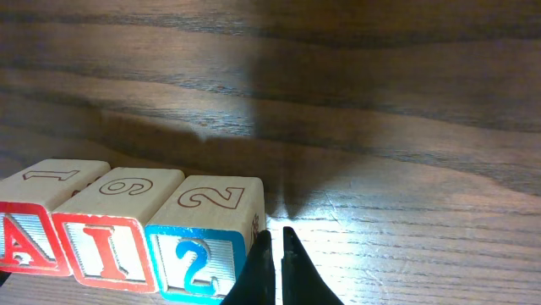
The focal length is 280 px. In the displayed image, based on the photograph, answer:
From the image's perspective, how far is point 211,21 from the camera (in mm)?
82

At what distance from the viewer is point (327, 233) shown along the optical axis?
0.10m

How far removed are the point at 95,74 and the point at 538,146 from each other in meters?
0.14

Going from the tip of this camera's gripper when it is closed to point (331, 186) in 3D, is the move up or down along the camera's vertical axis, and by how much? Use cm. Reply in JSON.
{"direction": "up", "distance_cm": 2.2}

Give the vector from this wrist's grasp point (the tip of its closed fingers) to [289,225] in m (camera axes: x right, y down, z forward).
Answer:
(0.009, -0.006, 0.011)

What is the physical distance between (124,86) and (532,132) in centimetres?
13.0

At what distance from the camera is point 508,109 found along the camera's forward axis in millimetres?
79

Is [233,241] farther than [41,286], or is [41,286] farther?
[41,286]

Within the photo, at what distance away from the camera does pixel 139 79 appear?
0.304 feet

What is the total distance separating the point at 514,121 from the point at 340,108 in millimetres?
51

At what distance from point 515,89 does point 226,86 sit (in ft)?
0.28

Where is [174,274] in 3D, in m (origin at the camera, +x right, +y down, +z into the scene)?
(-0.029, 0.038, 0.084)

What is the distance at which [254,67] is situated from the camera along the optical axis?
85 millimetres

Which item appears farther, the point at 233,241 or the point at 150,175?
the point at 150,175

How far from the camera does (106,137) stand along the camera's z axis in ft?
0.34

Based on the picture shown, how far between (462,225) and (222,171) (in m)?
0.09

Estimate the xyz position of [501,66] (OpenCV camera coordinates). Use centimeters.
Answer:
(6.5, -2.3, 7.5)

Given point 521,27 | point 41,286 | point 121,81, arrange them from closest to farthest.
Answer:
point 521,27 < point 121,81 < point 41,286

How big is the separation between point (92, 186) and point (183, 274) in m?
0.04

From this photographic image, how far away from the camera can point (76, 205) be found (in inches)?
3.31

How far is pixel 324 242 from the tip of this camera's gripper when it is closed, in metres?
0.03

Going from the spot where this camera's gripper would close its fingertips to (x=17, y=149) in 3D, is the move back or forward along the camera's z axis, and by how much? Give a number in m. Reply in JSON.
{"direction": "forward", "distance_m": 0.017}

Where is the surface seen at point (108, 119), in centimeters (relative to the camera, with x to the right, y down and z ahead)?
(-5.9, -1.1, 10.0)

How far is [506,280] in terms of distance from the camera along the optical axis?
101 mm

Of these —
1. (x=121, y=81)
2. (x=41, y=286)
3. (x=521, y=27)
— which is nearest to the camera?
(x=521, y=27)

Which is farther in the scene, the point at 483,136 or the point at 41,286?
the point at 41,286

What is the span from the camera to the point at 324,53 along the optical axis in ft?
0.27
